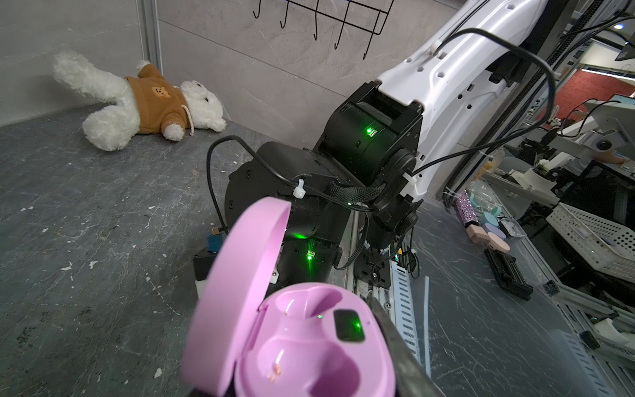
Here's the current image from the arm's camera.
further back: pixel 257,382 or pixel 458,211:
pixel 458,211
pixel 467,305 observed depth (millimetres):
442
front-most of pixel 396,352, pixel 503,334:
pixel 396,352
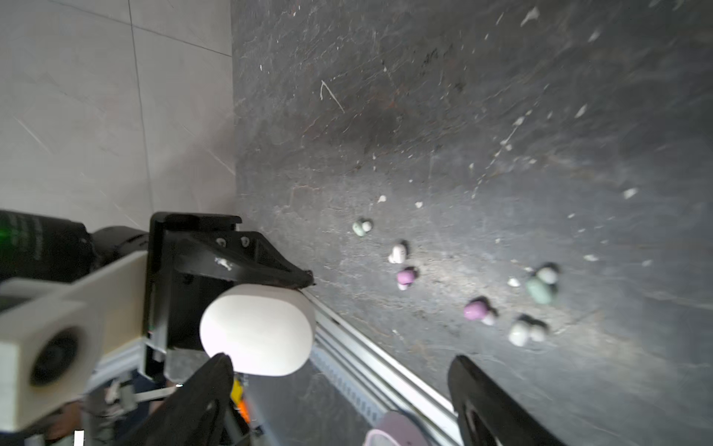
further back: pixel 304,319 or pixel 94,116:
pixel 94,116
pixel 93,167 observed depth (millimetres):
536
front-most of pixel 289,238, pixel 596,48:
pixel 596,48
